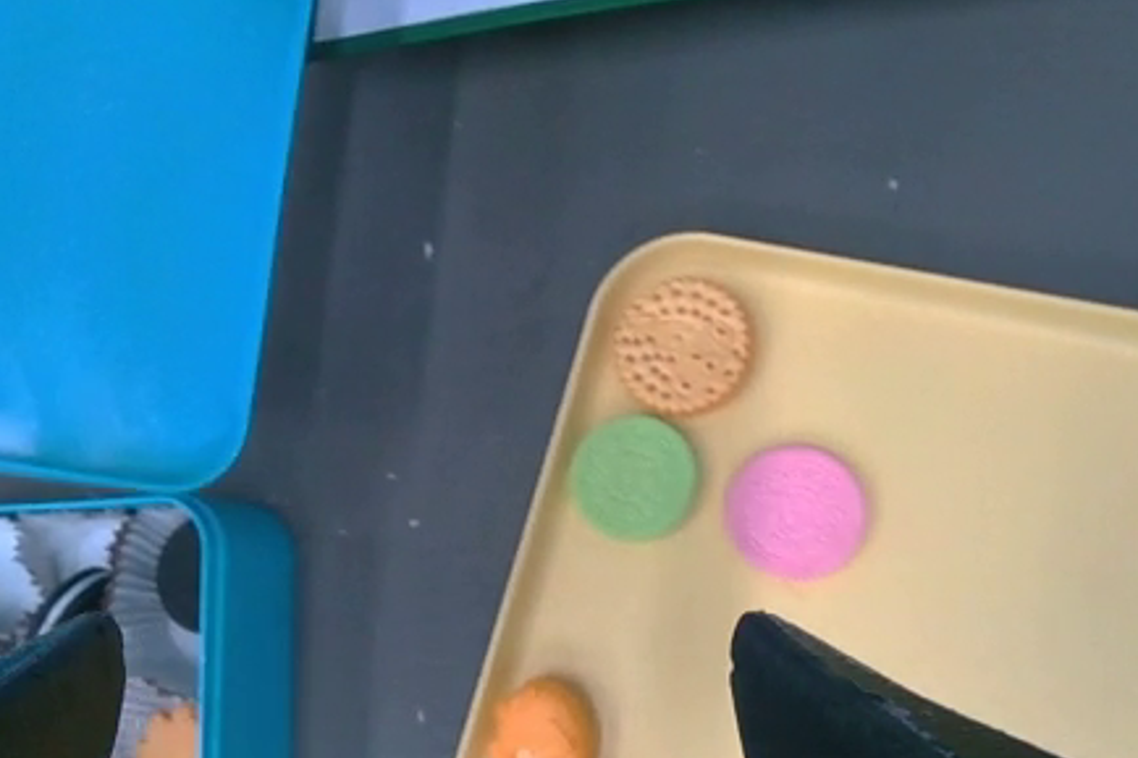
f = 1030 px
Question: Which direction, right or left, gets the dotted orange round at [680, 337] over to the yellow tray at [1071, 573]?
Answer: right

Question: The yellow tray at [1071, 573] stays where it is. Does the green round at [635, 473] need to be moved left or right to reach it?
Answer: right

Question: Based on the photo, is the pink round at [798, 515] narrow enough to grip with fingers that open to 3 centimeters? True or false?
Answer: False

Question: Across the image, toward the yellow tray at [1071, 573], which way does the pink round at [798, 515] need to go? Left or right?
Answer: right

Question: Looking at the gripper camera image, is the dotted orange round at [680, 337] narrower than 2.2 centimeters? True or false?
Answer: False

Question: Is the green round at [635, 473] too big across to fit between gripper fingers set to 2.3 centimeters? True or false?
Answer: True

